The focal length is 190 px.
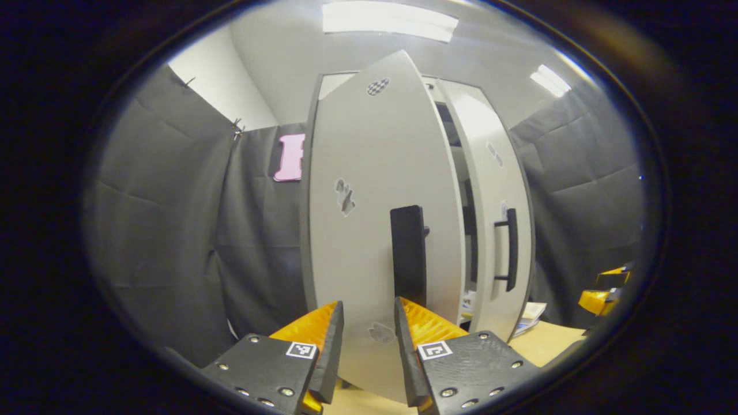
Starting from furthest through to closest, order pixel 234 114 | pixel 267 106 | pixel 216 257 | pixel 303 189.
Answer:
pixel 267 106 → pixel 234 114 → pixel 216 257 → pixel 303 189

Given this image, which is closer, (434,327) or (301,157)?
(434,327)

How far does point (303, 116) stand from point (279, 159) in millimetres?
1880

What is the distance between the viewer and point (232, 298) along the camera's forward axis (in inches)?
29.49

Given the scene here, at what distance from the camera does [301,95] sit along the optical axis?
1833 mm

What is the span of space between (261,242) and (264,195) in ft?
0.995

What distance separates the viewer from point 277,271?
86.8 cm

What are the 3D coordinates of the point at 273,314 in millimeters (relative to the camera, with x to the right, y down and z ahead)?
(-558, 696, 819)

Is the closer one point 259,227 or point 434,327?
point 434,327

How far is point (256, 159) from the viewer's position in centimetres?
94.2

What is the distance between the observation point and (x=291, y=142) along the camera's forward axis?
100.5cm

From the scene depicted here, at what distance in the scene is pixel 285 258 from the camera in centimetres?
88.9

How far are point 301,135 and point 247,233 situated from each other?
2.488 ft

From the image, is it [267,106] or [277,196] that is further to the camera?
[267,106]

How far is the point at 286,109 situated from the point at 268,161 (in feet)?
5.889

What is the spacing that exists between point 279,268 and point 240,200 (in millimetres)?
494

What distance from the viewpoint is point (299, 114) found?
7.359 ft

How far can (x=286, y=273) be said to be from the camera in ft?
2.877

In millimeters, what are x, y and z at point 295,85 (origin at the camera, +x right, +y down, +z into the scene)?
(-881, -1743, 1619)

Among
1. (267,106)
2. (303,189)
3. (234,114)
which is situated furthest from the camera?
(267,106)

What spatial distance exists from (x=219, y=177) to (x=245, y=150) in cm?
26.0

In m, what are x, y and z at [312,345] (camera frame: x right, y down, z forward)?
(-0.028, 0.077, 0.066)

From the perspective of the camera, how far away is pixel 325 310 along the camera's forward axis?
0.386 ft
